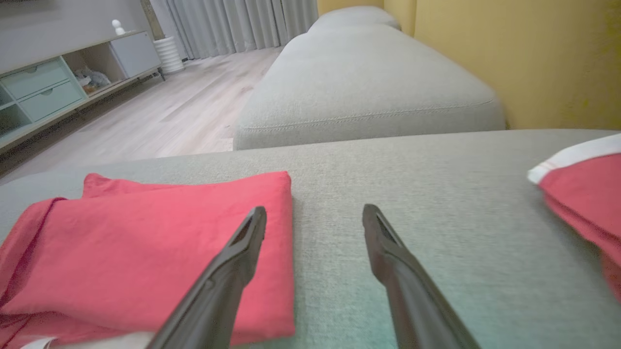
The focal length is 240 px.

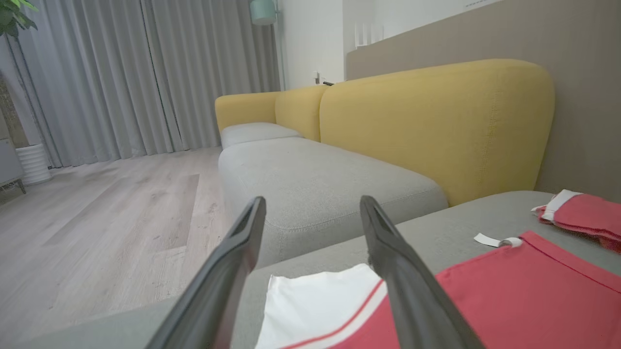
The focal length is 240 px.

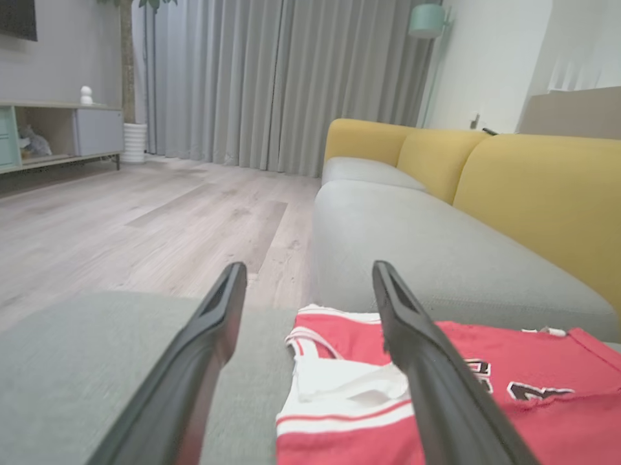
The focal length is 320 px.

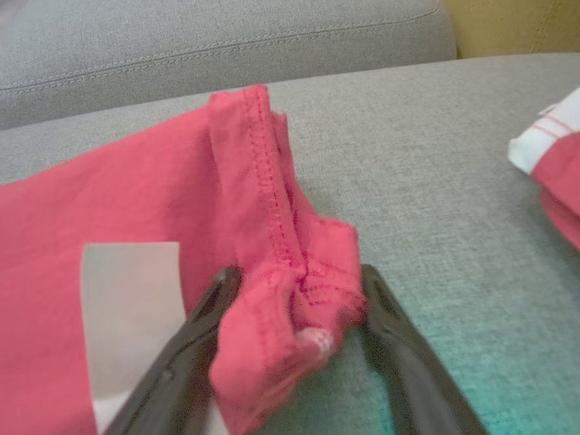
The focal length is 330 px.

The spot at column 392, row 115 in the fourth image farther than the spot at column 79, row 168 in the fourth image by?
Depth difference is 6.2 cm.
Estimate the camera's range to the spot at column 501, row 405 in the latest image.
Estimated at 7.6 cm.
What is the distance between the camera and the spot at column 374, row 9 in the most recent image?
Depth: 36.4 cm.
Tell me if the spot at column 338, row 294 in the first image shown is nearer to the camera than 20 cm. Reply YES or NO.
YES.
